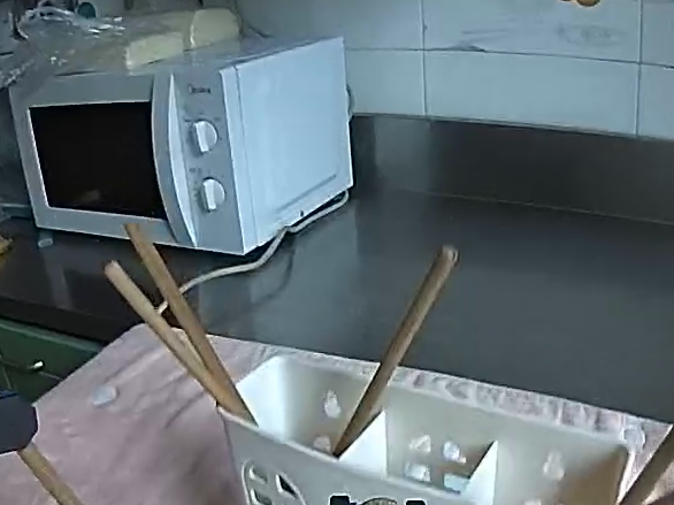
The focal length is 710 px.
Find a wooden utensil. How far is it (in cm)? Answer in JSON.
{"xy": [136, 232], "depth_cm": 30.1}
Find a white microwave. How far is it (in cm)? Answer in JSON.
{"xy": [226, 144], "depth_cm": 81.1}
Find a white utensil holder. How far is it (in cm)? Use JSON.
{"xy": [513, 487], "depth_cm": 33.9}
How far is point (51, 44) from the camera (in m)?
0.881
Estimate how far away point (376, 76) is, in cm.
107.0
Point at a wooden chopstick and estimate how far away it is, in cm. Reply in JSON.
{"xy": [231, 404], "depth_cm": 34.0}
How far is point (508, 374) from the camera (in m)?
0.629
